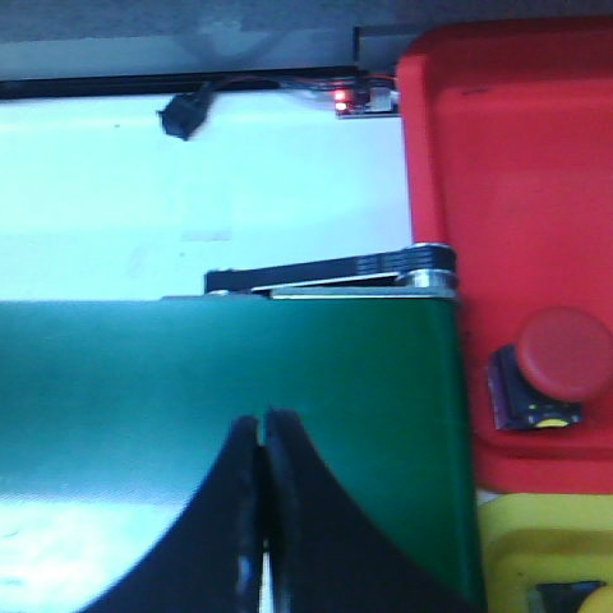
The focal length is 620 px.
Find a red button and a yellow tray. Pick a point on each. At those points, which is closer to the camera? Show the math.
Red button: pixel (567, 356), depth ≈ 23.3 cm
Yellow tray: pixel (539, 537), depth ≈ 26.0 cm
Comparison: 23.3 < 26.0
Closer to the camera: red button
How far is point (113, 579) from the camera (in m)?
0.231
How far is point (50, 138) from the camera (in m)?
0.393
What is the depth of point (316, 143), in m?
0.374
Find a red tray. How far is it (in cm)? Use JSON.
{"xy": [539, 120], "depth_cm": 35.8}
